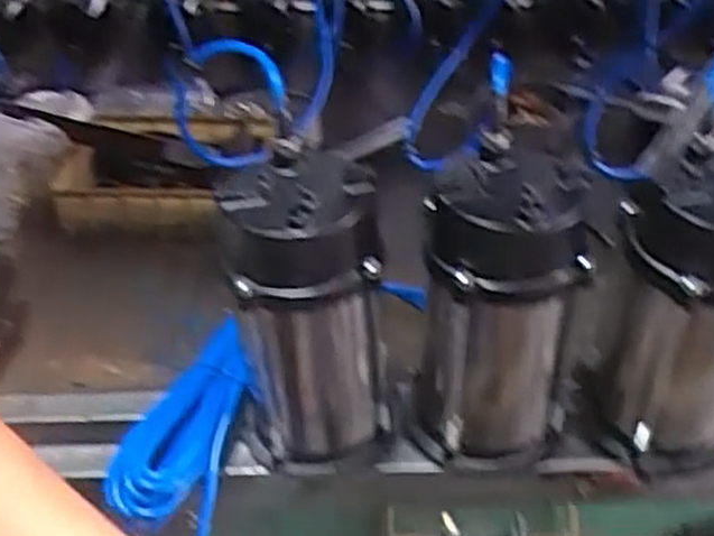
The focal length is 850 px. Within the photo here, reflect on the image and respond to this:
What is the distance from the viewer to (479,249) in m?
0.65

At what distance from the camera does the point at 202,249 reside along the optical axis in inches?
37.78

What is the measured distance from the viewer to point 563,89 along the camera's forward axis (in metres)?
1.15

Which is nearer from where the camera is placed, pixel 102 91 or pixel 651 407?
pixel 651 407

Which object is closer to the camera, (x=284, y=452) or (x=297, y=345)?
(x=297, y=345)

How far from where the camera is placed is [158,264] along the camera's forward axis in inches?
38.65

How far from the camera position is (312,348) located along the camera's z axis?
64.1 centimetres

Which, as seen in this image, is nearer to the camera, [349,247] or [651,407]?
[349,247]

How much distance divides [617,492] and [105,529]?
46.4 centimetres

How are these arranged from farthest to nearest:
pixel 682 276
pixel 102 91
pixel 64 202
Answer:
pixel 102 91, pixel 64 202, pixel 682 276

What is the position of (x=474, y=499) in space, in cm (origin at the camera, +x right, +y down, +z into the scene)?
(10.2, 20.1, 73.7)

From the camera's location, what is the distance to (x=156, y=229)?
0.98m

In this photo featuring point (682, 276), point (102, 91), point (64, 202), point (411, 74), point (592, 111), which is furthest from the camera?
point (411, 74)

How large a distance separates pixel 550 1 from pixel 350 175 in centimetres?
85.1

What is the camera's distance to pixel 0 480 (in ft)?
1.35

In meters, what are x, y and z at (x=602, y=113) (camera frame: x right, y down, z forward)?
(0.324, -0.204, 1.113)

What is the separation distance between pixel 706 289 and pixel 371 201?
0.24 meters

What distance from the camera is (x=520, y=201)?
1.945 feet

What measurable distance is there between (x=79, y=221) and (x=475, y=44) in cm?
53.1

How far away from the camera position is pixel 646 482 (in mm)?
709

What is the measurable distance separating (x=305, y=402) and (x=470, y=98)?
2.082 ft

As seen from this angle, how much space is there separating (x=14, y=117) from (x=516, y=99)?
2.069 feet

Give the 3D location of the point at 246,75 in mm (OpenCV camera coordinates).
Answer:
(-151, -263, 1169)
